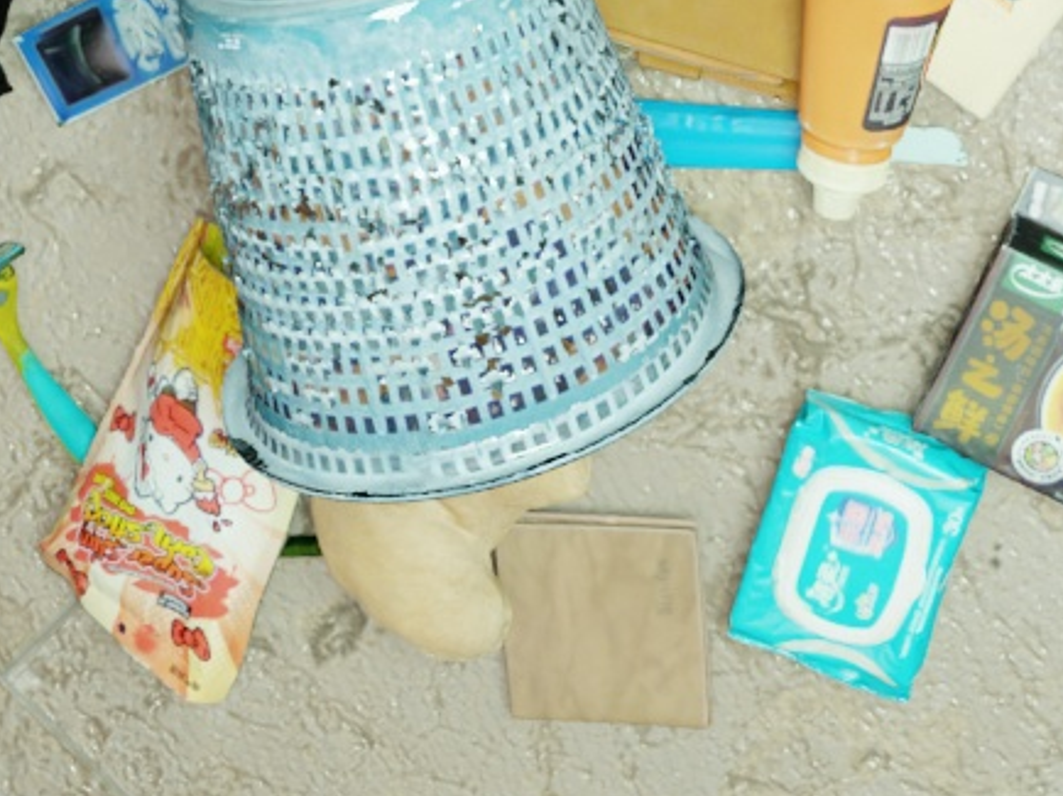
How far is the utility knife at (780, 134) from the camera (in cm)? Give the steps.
Opposite edges: (653, 134), (966, 153)
Actual size across the view ≈ 14.3 cm
Apparent size = √((966 − 653)² + (153 − 134)²) = 314 px
Focal length ≈ 2250 px
Distance from the camera = focal length × actual size / apparent size = 2250 × 14.3 / 314 = 102.5 cm
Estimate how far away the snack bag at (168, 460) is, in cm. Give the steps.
Opposite edges: (214, 224), (54, 568)
Actual size across the view ≈ 18.1 cm
Apparent size = √((214 − 54)² + (568 − 224)²) = 379 px
Distance from the camera = focal length × actual size / apparent size = 2250 × 18.1 / 379 = 107.5 cm
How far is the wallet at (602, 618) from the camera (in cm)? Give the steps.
Opposite edges: (602, 514), (602, 723)
Actual size across the view ≈ 10.1 cm
Apparent size = 723 − 514 = 209 px
Distance from the camera = focal length × actual size / apparent size = 2250 × 10.1 / 209 = 108.7 cm
